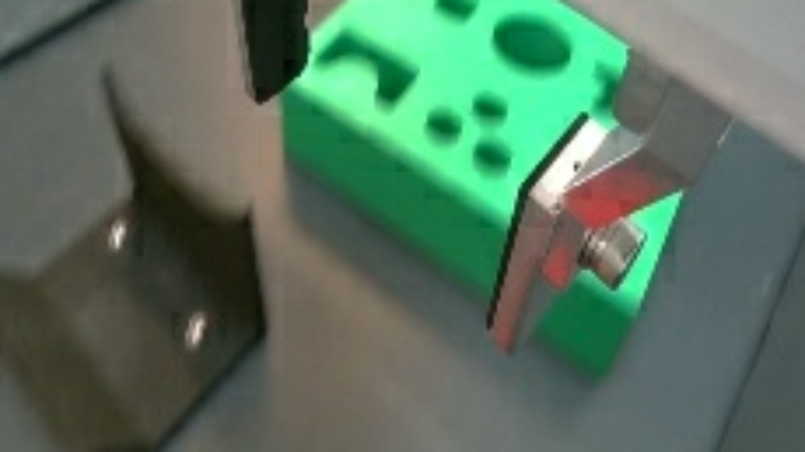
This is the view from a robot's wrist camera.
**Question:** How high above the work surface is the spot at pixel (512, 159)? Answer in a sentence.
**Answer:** It's 4.9 cm up.

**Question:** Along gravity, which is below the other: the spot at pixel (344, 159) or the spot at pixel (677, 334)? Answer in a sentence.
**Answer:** The spot at pixel (677, 334) is lower.

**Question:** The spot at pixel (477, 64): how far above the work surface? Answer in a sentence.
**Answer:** It's 4.9 cm up.

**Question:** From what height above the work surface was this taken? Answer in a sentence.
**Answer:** The camera is at 25.6 cm.

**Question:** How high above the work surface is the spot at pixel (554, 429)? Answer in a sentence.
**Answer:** It's 0.0 cm up.

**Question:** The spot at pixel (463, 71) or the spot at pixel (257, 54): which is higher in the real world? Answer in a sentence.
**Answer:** It's the spot at pixel (257, 54).

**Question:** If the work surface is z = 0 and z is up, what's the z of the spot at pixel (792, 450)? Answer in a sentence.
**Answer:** Its height is 3.0 cm.

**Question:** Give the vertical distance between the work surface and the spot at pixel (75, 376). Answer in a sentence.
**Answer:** Its height is 1.9 cm.

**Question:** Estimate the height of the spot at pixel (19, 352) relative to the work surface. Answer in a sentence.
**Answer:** Its height is 3.6 cm.

